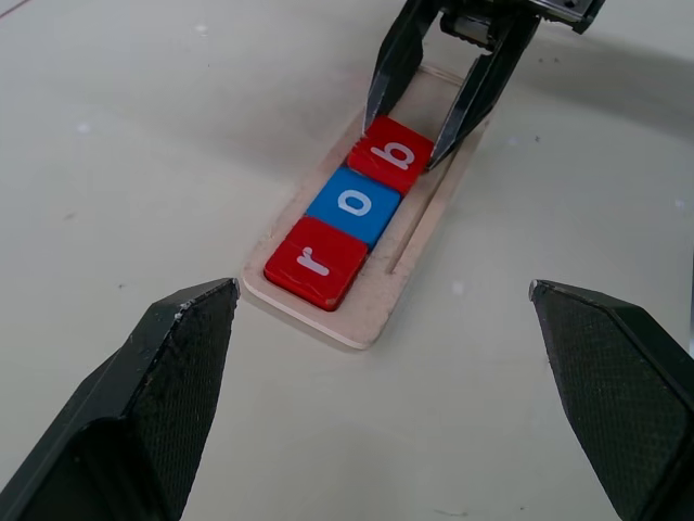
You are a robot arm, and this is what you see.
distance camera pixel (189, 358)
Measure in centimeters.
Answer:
7.4 centimeters
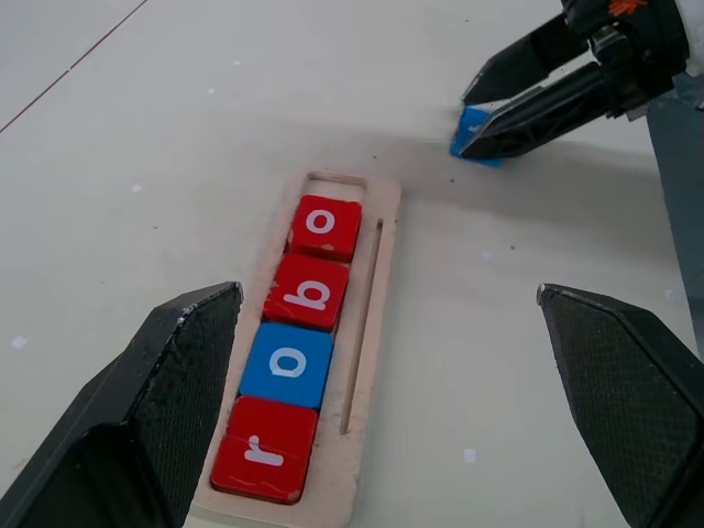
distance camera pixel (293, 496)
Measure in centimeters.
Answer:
14.3 centimeters
